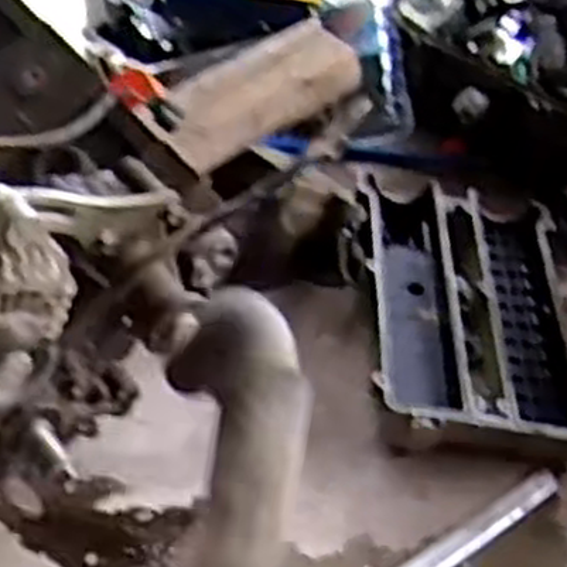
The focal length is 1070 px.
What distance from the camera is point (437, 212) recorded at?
1.161 metres

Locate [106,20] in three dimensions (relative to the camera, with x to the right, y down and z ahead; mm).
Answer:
(-218, -324, 1378)

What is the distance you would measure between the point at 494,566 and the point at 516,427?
12.3 centimetres

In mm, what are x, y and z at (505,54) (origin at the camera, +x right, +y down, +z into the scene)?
(264, -271, 1287)

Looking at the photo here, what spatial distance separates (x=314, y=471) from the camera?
98.4 centimetres

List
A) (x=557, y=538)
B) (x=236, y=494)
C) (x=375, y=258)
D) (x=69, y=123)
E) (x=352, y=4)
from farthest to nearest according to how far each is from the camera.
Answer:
(x=352, y=4), (x=375, y=258), (x=557, y=538), (x=69, y=123), (x=236, y=494)

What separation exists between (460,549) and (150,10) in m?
0.793

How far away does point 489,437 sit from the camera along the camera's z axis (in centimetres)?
95.7

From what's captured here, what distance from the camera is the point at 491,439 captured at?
3.141ft

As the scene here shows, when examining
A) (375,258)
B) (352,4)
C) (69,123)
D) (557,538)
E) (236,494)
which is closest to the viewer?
(236,494)

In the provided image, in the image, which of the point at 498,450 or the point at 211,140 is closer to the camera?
the point at 498,450

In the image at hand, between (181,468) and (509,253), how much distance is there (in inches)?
18.19

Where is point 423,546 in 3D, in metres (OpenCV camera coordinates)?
(0.120, 0.225, 0.900)

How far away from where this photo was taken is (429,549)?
0.894 m

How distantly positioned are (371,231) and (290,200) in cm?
9.6

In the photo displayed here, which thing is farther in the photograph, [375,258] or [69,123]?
[375,258]

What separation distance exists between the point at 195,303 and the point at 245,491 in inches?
19.71

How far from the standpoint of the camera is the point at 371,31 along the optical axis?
1.343 meters

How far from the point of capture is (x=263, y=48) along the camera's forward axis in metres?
1.234

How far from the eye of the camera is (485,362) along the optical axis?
1027 mm

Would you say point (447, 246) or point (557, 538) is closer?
point (557, 538)

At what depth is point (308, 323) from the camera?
3.644 ft

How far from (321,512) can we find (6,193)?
439mm
